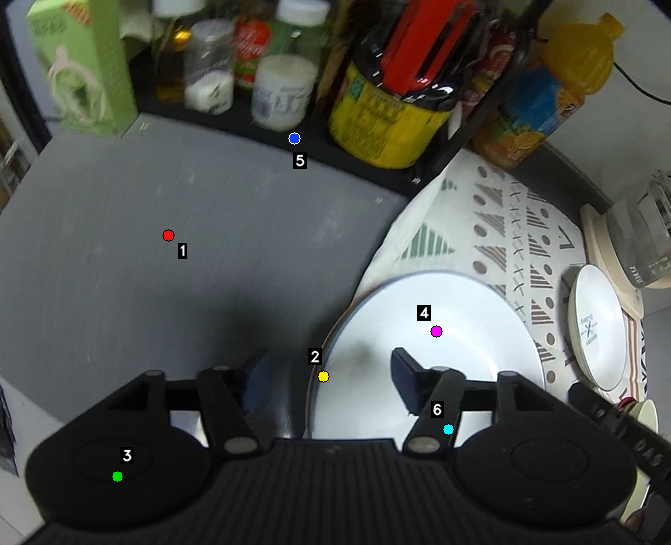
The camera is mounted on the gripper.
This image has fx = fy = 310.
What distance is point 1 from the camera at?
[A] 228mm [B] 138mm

[A]

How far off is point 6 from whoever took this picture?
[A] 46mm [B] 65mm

[B]

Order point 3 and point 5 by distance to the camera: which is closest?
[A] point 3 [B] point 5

[A]

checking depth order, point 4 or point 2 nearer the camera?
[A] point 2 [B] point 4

[A]

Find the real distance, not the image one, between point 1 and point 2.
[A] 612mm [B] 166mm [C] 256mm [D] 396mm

[B]

